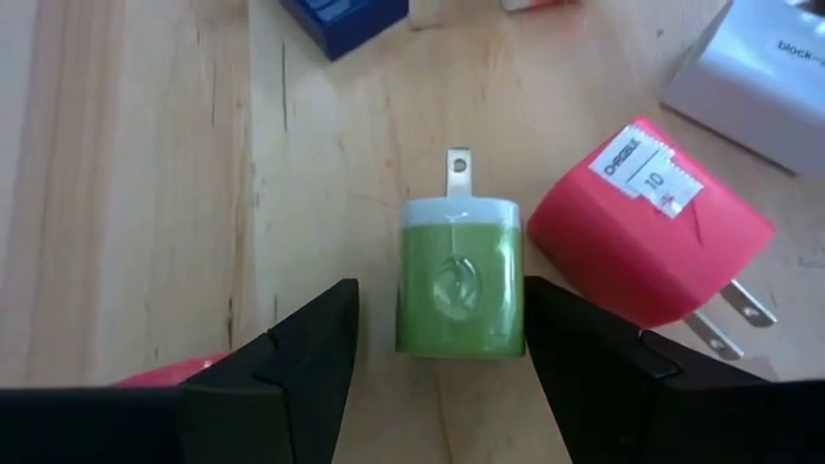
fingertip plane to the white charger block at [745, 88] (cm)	2.6
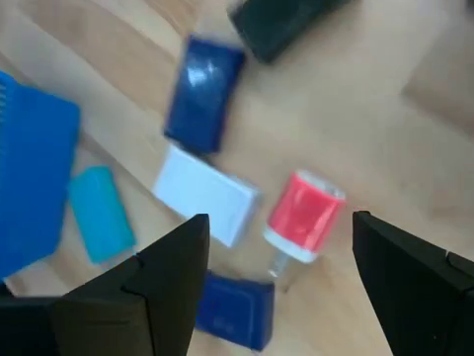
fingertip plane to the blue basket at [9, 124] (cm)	10.1
